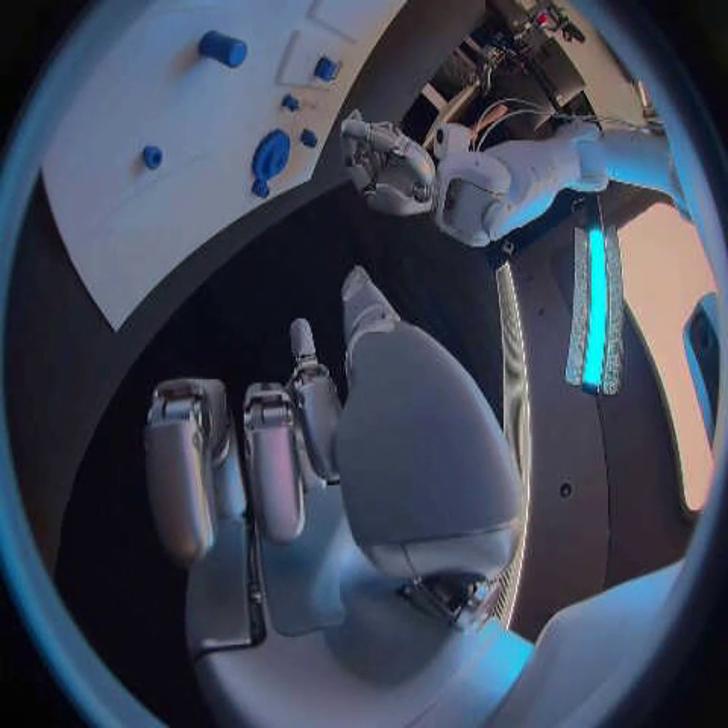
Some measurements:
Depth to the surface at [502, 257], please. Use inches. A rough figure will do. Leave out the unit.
85
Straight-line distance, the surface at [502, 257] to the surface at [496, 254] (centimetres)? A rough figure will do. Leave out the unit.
9
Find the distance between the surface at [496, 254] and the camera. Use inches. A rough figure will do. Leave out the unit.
86
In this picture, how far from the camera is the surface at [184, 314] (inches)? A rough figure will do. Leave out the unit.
10
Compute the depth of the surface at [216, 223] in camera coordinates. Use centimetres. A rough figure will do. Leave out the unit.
21
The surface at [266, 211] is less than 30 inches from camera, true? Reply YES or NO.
YES.
